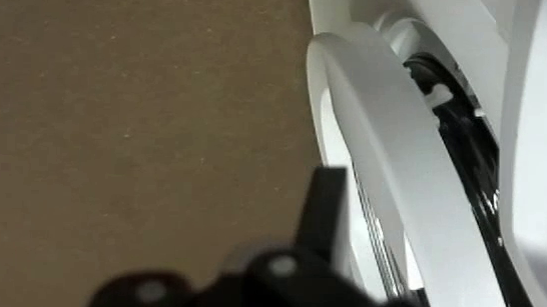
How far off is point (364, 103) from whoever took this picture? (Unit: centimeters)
~44.5 cm
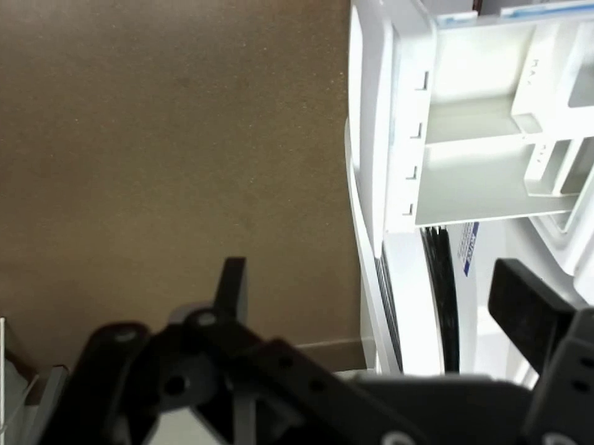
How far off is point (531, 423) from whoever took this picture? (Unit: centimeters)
~7.5 cm
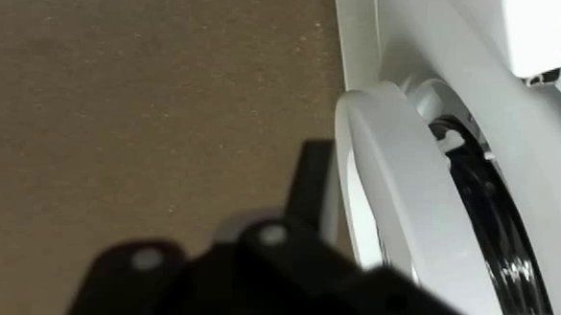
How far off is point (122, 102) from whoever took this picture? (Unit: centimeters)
~107.0 cm
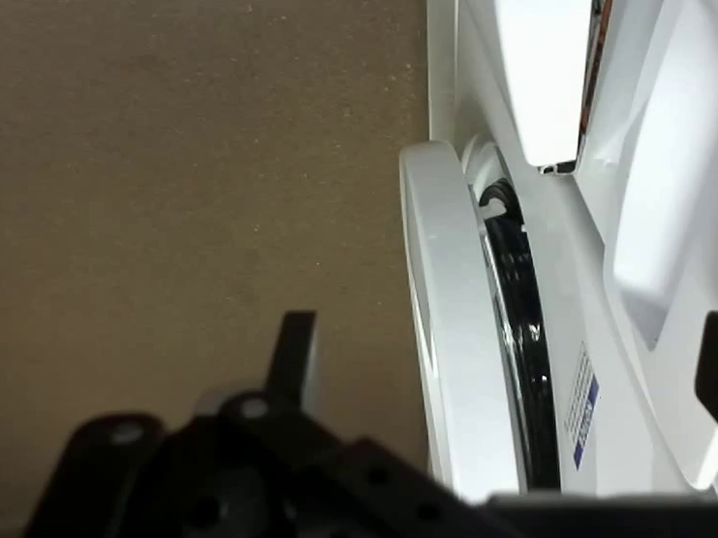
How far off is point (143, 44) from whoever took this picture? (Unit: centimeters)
~99.7 cm
